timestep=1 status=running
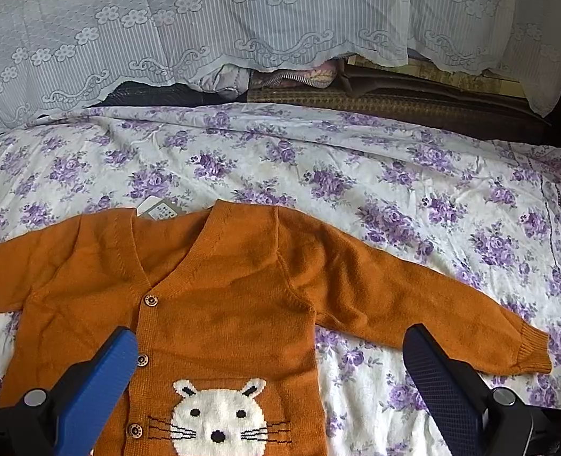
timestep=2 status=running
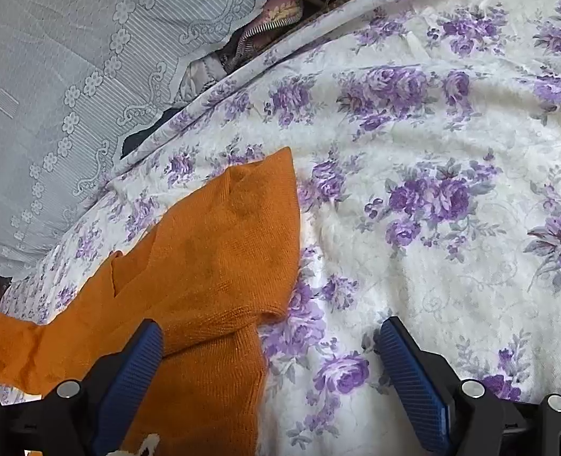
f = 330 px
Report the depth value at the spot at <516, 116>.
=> ~118 mm
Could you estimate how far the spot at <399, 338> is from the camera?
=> ~94 mm
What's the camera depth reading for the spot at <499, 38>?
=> ~154 mm
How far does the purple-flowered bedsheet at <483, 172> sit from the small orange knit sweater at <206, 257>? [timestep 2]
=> ~157 mm
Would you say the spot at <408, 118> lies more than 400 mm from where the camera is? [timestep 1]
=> yep
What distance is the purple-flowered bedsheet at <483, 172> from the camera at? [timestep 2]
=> ~119 mm
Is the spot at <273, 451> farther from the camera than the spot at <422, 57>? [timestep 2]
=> nope
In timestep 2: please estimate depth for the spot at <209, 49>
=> ~470 mm
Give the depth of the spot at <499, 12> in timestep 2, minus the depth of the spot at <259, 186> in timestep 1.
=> -259 mm
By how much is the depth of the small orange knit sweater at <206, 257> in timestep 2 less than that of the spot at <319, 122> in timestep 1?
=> 288 mm
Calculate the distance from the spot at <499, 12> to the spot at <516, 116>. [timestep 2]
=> ~120 mm
